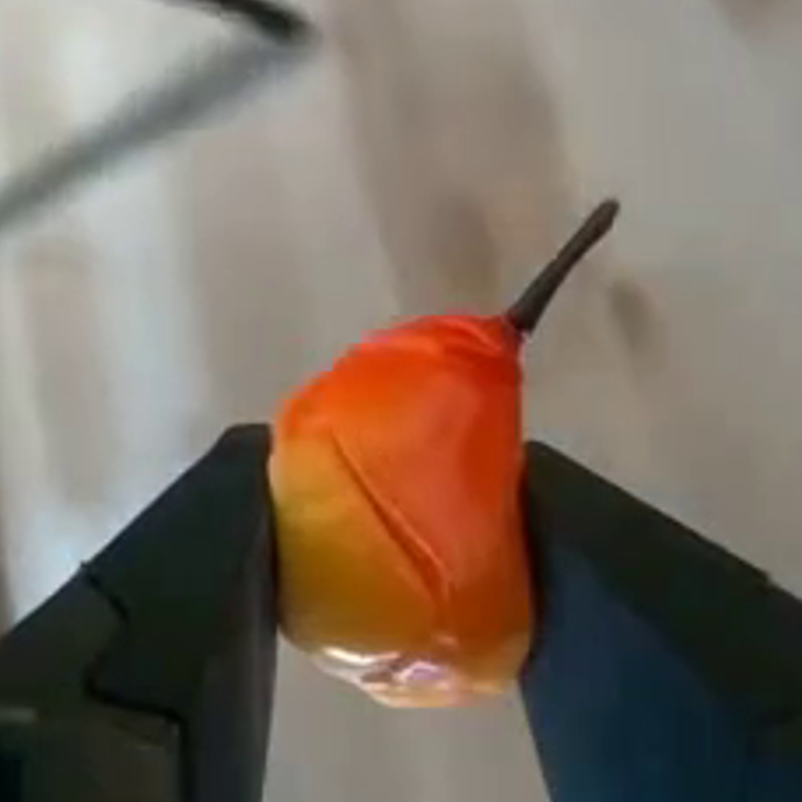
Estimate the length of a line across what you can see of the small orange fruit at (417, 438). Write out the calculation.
True size ≈ 2.1 cm
Endpoints: (276, 412), (524, 459)
Apparent size = √((524 − 276)² + (459 − 412)²) = 252 px
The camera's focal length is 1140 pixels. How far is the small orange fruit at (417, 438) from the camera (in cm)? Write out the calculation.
Distance = focal length × true size ÷ apparent size = 1140 × 2.1 ÷ 252 = 9.5 cm
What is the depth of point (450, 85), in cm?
30.5
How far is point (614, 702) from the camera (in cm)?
7.7
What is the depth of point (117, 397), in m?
0.387
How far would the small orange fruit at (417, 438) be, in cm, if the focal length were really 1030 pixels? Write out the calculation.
Distance = focal length × true size ÷ apparent size = 1030 × 2.1 ÷ 252 = 8.6 cm
